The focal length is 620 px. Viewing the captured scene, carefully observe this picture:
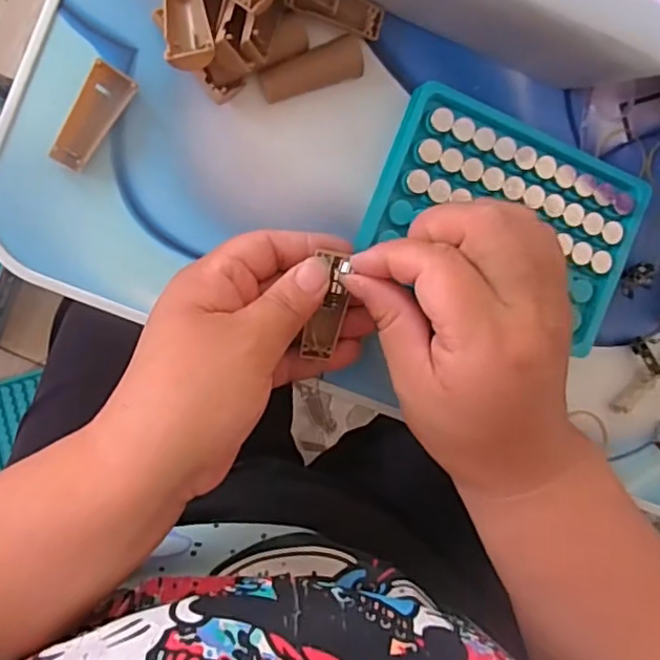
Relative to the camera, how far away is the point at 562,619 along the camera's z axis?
0.914 feet

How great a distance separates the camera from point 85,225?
11.17 inches

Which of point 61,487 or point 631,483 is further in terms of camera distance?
point 631,483

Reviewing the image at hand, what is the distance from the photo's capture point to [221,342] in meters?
0.233

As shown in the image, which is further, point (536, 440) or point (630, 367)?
point (630, 367)

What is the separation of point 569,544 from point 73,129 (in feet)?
0.906

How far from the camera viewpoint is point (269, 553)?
0.328m

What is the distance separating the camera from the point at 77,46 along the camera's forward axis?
0.270 metres

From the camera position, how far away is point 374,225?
0.982 ft

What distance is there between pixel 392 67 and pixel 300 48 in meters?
0.049

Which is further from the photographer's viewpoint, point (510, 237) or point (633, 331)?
point (633, 331)

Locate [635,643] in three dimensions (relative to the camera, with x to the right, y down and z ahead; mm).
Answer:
(121, 125, 274)

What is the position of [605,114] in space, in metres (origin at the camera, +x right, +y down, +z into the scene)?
(0.147, -0.116, 0.339)

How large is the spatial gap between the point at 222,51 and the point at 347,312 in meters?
0.128

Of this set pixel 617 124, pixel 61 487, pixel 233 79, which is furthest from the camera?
pixel 617 124

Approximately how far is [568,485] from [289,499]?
0.644 feet

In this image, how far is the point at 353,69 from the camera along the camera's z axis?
29.6cm

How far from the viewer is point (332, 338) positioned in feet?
0.945

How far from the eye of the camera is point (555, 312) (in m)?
0.248

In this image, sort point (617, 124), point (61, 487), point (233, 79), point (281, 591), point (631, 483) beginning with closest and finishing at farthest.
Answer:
point (61, 487) < point (281, 591) < point (233, 79) < point (617, 124) < point (631, 483)

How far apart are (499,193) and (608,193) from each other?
0.059m

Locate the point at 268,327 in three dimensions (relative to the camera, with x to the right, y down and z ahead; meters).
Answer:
(-0.025, -0.001, 0.245)

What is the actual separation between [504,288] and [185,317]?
0.397 feet
